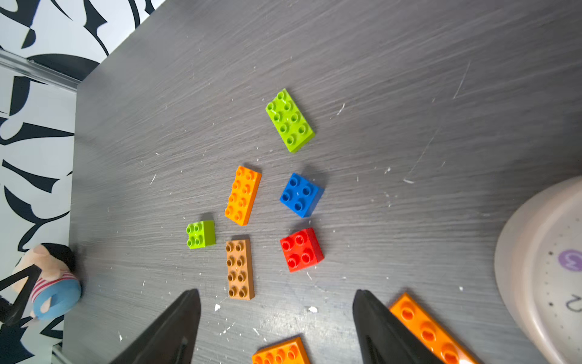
the depth at the surface at (45, 27), in centimetres?
Answer: 50 centimeters
Need depth of the surface at (454, 239) from the camera. Report lengths in centimetres.
Answer: 15 centimeters
Compute the depth of the surface at (343, 102) in camera coordinates. Report lengths in centimetres.
Answer: 21 centimeters
What's the as-the-crow-flies distance from the surface at (454, 239) to the surface at (282, 133), in centimetres?
Answer: 18 centimeters
Which is closer to where the photo was taken from, the surface at (44, 151) or the surface at (282, 133)?
Answer: the surface at (282, 133)
